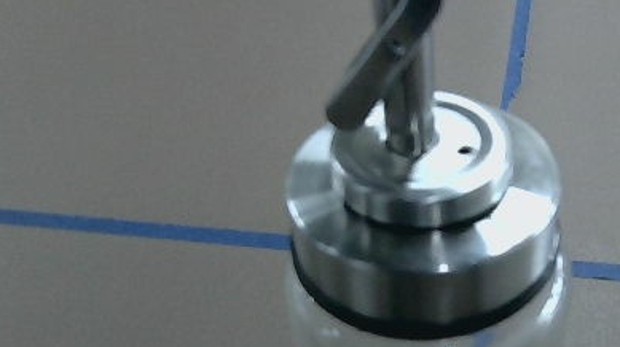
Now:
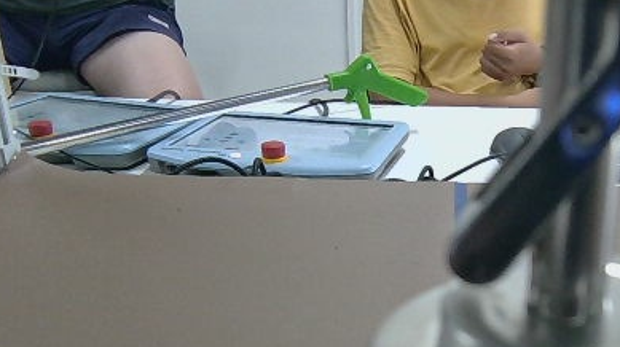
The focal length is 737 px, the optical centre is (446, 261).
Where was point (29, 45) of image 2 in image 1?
out of view
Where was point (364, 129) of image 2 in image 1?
out of view
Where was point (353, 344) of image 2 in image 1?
hidden
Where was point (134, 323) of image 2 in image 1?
[219, 54]
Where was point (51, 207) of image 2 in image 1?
out of view
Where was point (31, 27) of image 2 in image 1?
out of view
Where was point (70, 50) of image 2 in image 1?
out of view
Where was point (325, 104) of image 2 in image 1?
out of view
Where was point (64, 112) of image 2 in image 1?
out of view
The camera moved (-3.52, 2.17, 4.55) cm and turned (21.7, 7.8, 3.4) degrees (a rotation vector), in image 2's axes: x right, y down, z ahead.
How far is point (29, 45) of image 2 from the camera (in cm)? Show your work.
In image 1: out of view, so can't triangulate
Depth ≈ 149.7 cm
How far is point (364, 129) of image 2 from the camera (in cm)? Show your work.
In image 1: out of view, so can't triangulate
Depth ≈ 103.6 cm
